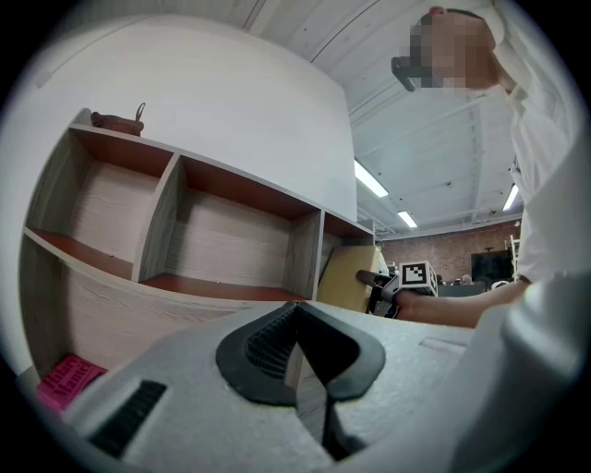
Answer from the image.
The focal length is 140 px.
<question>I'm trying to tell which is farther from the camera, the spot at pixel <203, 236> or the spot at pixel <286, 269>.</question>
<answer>The spot at pixel <286, 269>.</answer>
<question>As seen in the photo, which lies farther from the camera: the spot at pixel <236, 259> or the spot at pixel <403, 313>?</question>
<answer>The spot at pixel <236, 259>.</answer>
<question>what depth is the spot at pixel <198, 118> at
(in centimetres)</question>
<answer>29.9cm.</answer>
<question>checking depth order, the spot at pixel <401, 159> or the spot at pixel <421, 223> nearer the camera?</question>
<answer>The spot at pixel <401, 159>.</answer>
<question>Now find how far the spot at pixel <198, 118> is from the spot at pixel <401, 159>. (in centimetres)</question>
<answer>255.8cm.</answer>
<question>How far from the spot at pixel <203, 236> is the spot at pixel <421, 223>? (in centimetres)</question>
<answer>539.9cm.</answer>
